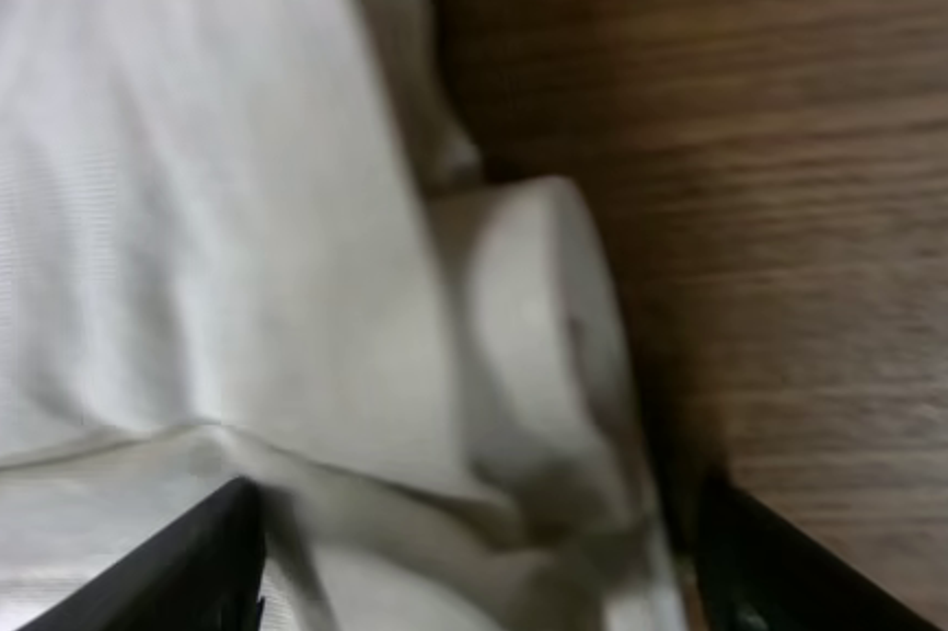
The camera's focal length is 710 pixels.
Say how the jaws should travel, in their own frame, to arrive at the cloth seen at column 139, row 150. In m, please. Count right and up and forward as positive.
[-0.044, +0.047, +0.013]
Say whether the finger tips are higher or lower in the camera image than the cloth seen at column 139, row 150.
lower
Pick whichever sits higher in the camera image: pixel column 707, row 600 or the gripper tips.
the gripper tips
